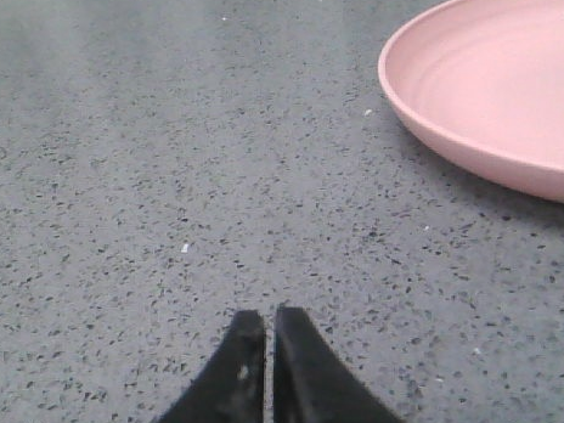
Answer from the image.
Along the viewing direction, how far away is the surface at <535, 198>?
21.9 cm
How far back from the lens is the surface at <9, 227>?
24.8 cm
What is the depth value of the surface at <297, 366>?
8.8 cm
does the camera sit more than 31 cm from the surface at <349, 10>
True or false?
True
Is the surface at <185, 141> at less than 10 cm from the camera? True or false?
False
